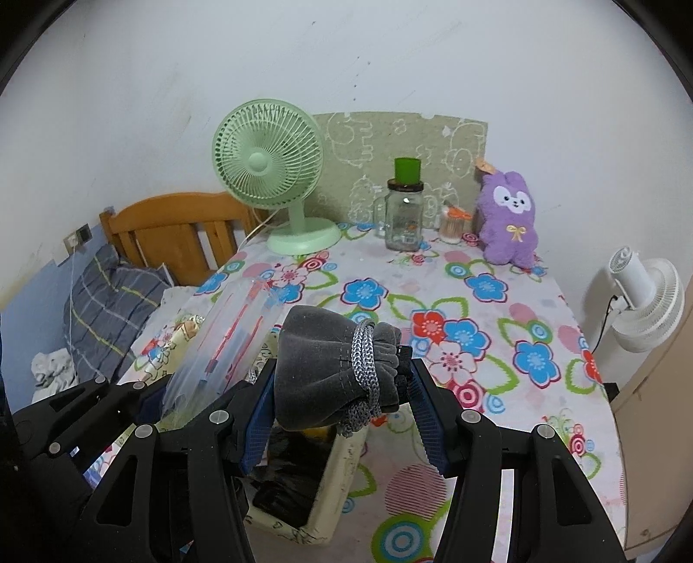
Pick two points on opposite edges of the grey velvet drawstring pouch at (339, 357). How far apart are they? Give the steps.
Actual size ≈ 4.5 cm
Endpoints: (333, 425), (344, 316)
Size in the image = √((344 − 333)² + (425 − 316)²) = 110 px
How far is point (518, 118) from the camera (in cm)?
40.4
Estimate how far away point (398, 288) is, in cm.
43.9
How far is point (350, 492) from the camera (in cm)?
19.7
